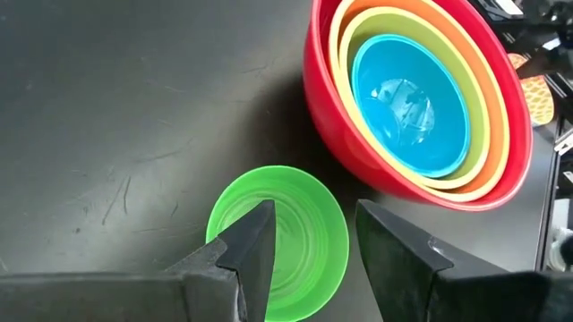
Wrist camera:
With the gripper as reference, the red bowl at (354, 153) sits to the right.
